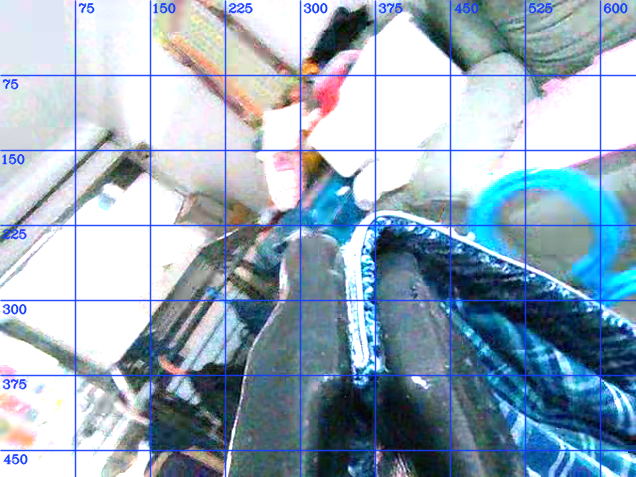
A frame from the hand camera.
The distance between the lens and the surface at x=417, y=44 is 115cm.
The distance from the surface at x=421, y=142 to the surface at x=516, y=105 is 25cm.
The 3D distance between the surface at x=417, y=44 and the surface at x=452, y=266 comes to 121cm.
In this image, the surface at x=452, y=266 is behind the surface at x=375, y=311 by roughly 3cm.
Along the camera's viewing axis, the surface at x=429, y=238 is 9cm out.
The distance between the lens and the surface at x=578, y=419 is 12cm.
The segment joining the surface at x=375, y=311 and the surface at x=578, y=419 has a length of 9cm.
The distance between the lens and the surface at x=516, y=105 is 101cm.
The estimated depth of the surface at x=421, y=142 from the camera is 110cm.
